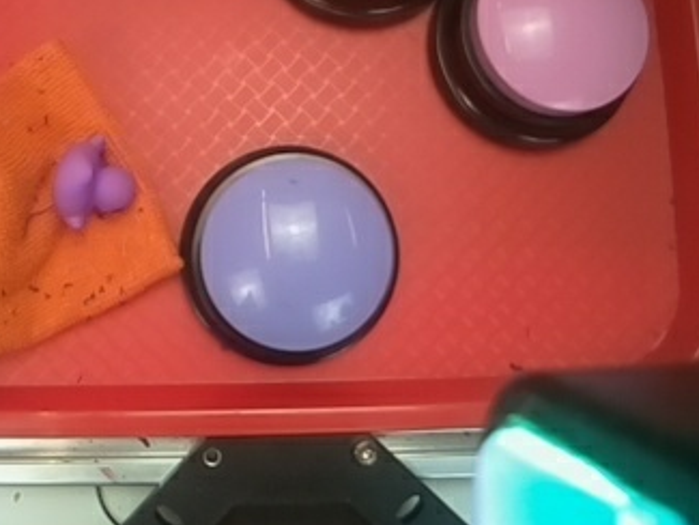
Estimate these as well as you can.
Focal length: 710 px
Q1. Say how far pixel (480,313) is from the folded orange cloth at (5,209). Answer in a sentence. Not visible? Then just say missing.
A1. The straight-line distance between pixel (480,313) and the folded orange cloth at (5,209) is 7.5 inches.

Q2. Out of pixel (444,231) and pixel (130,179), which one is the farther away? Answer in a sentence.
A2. In terms of distance to the camera, between pixel (444,231) and pixel (130,179) the larger belongs to pixel (444,231).

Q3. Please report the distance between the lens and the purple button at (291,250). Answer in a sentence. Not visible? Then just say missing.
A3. The camera sees the purple button at (291,250) at a depth of 10.1 inches.

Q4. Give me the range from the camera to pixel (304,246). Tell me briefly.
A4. Pixel (304,246) lies at roughly 10.1 inches from the camera.

